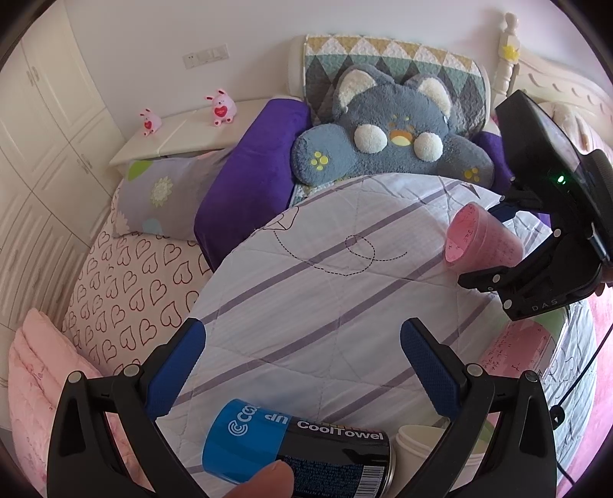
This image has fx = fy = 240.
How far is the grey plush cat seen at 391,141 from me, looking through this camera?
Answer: 0.60 m.
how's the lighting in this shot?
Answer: Soft, fairly even indoor light
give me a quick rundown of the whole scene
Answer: A bedroom with a bed covered in a white quilted sheet with purple-grey stripes, a grey plush cat cushion at the headboard and pale cabinets on the left. A black gripper device holds a pink translucent cup on the right, with a blue and black can and a white cup near the bottom. Two small pink animal figures sit on a ledge at the back.
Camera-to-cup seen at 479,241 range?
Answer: 0.15 m.
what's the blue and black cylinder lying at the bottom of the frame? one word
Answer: Can
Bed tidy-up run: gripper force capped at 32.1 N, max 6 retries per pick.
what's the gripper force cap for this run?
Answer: The gripper force is capped at 32.1 N.
